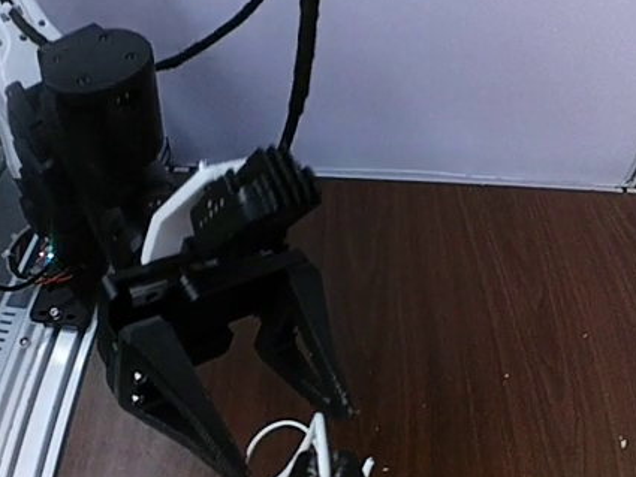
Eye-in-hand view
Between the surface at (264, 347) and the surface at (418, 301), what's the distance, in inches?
10.9
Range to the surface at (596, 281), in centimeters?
54.0
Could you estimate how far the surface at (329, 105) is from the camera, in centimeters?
63.6
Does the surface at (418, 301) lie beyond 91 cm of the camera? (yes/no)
no
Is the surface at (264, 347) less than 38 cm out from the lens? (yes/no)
yes
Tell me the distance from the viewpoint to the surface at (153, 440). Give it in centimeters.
41.3
